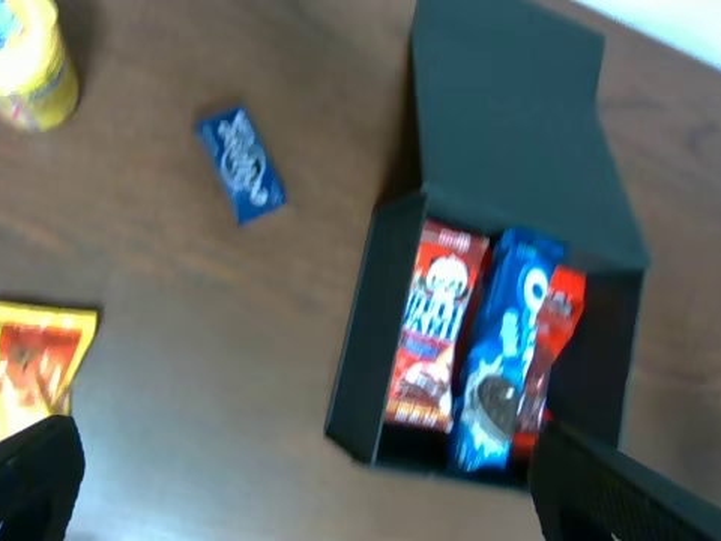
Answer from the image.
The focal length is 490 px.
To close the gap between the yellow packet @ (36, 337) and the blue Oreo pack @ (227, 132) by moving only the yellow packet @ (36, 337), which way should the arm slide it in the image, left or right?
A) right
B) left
A) right

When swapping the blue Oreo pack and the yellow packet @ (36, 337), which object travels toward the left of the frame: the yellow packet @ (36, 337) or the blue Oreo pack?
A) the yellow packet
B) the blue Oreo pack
B) the blue Oreo pack

